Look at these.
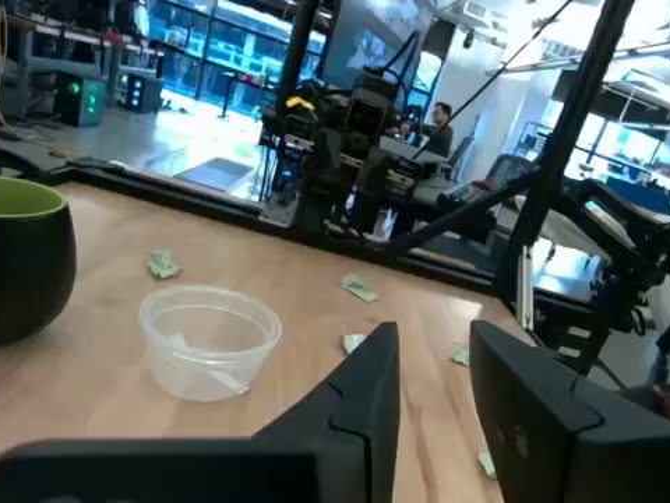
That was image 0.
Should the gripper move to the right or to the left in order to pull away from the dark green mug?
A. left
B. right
B. right

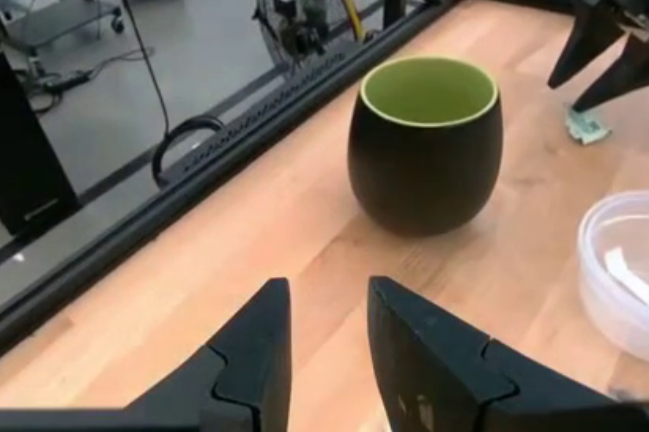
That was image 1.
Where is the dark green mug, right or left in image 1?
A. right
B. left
A. right

